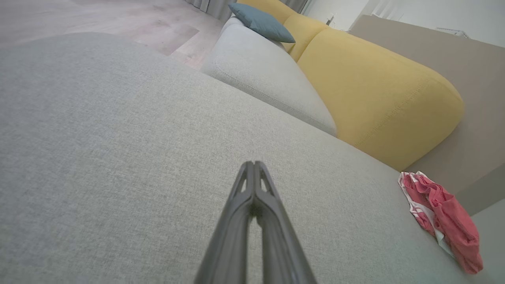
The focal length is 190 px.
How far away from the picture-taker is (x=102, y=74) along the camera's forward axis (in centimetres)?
25.5

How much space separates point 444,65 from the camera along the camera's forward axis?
819mm

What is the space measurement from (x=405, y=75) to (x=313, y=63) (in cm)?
73.7

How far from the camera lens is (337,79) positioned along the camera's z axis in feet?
3.228

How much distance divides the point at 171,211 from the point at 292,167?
187mm

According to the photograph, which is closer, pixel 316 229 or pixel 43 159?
pixel 43 159

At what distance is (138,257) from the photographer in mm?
142

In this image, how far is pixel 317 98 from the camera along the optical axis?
862 millimetres

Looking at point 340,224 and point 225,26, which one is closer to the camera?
point 340,224

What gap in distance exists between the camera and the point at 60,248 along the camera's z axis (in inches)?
4.88

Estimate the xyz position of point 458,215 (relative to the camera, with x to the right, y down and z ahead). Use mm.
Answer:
(395, 124, 348)

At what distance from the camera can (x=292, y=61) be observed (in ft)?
4.144

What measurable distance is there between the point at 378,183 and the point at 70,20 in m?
1.620

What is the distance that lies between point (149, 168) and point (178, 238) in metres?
0.074

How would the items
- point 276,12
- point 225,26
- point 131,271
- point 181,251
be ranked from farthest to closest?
1. point 276,12
2. point 225,26
3. point 181,251
4. point 131,271

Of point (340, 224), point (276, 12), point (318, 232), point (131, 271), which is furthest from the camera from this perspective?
point (276, 12)

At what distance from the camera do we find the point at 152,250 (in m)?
0.149

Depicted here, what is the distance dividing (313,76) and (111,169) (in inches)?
49.87

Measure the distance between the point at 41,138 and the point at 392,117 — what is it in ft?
2.751

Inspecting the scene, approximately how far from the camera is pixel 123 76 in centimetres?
27.2

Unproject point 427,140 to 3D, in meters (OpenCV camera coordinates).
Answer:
(0.656, -0.037, 0.698)

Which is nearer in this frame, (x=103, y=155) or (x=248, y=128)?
(x=103, y=155)

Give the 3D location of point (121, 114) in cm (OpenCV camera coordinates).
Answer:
(-15.1, -4.2, 21.8)
